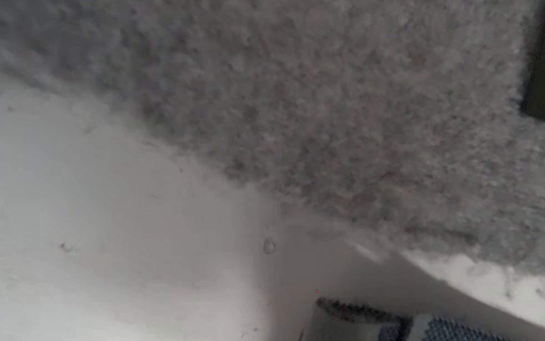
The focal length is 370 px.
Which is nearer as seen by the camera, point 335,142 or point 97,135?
point 335,142

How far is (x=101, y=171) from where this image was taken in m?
0.12

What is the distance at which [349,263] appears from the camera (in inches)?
5.03

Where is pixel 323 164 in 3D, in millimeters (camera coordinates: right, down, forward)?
(12, -1, 85)

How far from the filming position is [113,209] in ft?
0.41

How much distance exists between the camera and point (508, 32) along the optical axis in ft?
0.29

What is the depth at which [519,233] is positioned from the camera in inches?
3.53

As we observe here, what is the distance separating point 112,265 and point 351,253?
7.9 cm

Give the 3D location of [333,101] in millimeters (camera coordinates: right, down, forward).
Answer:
(14, -15, 85)

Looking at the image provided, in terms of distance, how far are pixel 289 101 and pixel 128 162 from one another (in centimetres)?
6.5

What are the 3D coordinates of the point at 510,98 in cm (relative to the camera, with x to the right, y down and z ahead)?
(6.1, -1.7, 8.9)

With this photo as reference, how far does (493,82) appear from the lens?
0.09 m

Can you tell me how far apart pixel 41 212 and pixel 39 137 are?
0.85 inches

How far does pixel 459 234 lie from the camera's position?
0.09 metres

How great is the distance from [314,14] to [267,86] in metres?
0.02

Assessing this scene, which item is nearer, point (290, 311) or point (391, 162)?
point (391, 162)

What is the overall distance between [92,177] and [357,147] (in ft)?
0.28

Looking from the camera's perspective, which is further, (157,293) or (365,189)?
(157,293)

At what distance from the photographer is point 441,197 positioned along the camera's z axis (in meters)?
0.09

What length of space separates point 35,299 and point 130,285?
28 millimetres

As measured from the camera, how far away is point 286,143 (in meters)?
0.09
